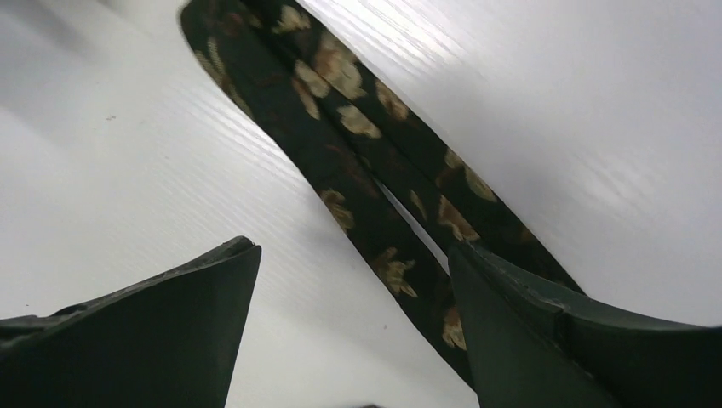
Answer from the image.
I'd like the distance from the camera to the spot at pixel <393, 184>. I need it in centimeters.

Approximately 17.3 centimeters.

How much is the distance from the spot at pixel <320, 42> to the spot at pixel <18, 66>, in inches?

Approximately 6.8 inches.

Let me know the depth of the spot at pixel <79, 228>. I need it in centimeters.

Approximately 22.2 centimeters.

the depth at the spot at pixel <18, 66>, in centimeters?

Roughly 19.8 centimeters.

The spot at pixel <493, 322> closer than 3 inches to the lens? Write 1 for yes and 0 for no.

0

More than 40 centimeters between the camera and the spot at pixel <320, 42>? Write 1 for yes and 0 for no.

0

